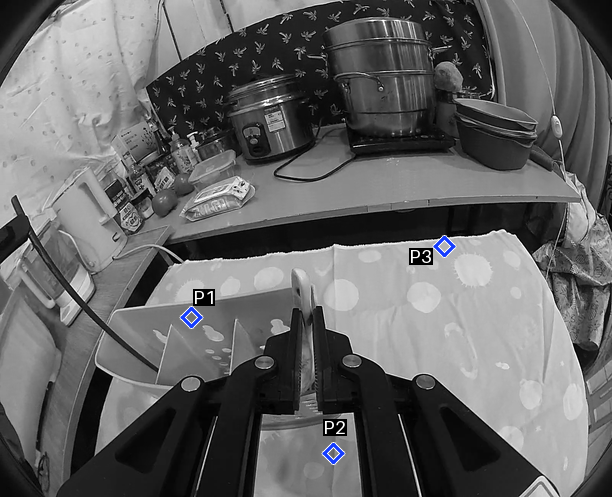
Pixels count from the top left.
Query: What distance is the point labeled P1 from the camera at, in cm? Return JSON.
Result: {"estimate_cm": 16}
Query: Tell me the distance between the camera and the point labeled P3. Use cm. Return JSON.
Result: {"estimate_cm": 32}
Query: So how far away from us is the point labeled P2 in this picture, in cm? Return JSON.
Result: {"estimate_cm": 16}
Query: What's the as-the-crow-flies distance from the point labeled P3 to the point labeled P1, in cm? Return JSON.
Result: {"estimate_cm": 34}
